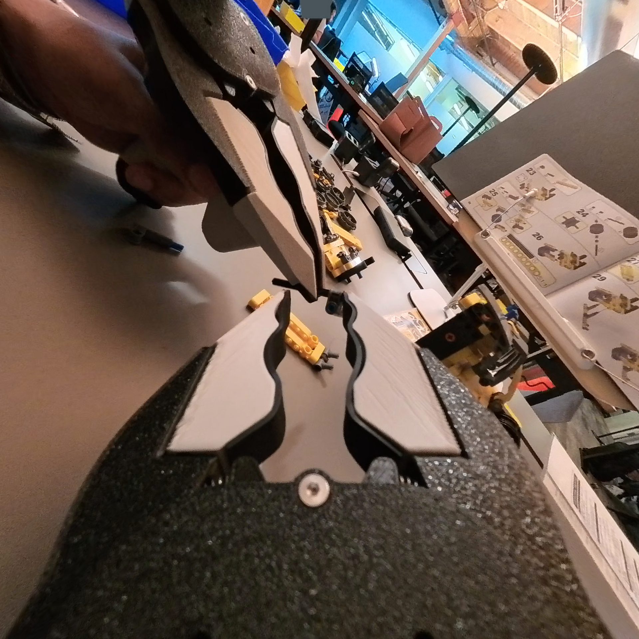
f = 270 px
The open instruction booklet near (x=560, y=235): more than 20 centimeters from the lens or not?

yes

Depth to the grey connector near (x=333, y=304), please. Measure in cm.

15.2 centimeters

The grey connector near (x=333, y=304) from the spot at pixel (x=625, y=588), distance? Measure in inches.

22.9 inches

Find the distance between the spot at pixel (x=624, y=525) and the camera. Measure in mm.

2752 millimeters

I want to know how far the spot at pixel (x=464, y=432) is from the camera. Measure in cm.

6.7 centimeters

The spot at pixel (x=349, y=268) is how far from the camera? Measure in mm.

319 millimeters

